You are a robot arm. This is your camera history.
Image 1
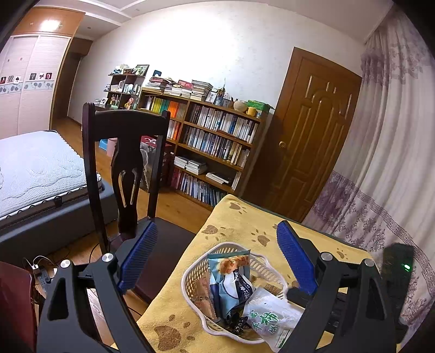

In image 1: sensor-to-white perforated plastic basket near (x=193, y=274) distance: 0.21 m.
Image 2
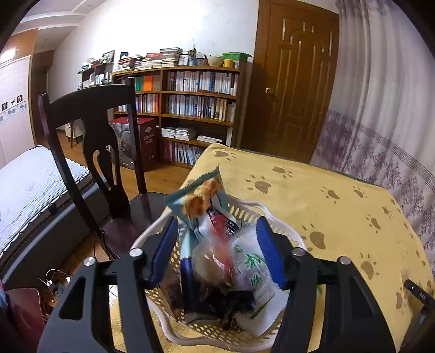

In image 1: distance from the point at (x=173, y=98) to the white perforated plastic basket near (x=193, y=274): 2.03 m.
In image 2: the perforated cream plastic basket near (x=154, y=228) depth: 0.16 m.
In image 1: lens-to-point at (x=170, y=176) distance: 2.00 m.
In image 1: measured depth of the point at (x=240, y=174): 1.71 m.
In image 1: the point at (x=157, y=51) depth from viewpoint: 1.95 m.
